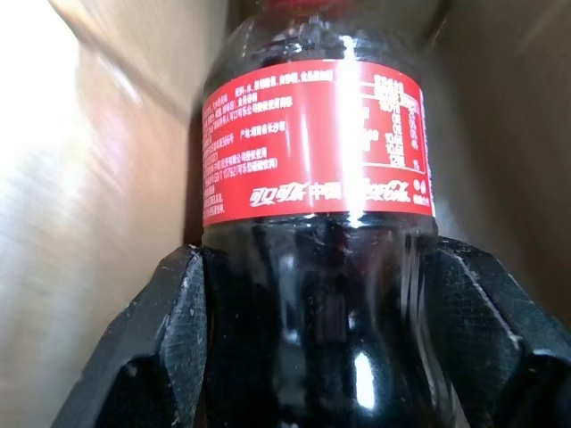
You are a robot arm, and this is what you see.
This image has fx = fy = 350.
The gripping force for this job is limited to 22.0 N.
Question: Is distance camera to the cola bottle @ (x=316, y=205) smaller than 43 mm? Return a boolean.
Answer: false

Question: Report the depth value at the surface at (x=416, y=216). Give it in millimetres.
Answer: 82

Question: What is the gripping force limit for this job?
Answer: The gripping force limit is 22.0 N.

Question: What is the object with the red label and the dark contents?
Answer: It is a plastic bottle of cola.

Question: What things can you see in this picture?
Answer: I can see a cola bottle, two black gripper fingers and tan-brown surfaces that look like the sides of a box.

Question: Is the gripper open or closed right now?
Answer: Partly open, around the bottle

